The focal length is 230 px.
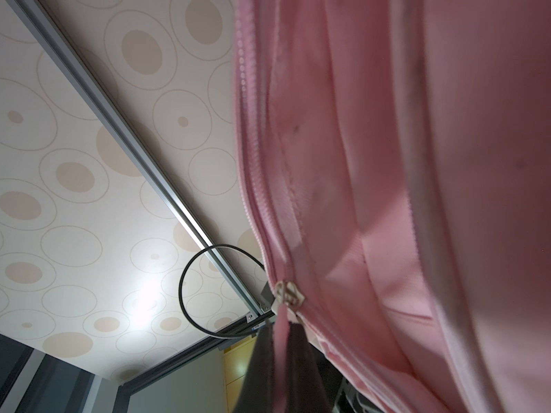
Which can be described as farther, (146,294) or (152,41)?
(146,294)

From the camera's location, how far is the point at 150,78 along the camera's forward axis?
0.395m

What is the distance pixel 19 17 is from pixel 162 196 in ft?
0.947

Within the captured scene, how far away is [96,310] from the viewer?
0.595 meters

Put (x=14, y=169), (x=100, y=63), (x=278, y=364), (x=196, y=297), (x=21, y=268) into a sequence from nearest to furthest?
(x=278, y=364) < (x=100, y=63) < (x=14, y=169) < (x=21, y=268) < (x=196, y=297)

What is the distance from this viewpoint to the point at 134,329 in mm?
660

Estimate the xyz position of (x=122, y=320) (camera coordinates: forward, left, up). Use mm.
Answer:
(633, 412, -287)

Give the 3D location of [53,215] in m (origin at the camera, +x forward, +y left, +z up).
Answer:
(0.460, 0.433, -0.017)

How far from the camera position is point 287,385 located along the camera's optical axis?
0.070 meters

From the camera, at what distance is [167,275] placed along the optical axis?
0.599m

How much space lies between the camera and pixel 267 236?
7.7cm

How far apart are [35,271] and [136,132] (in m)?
0.371

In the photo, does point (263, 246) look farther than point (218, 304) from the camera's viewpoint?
No

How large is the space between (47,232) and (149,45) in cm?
39.7

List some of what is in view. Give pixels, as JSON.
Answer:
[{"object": "metal zipper slider", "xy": [289, 290]}]

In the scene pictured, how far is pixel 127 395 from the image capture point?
2.381 ft

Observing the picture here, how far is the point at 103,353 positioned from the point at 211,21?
833 millimetres

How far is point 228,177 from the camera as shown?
51.8cm
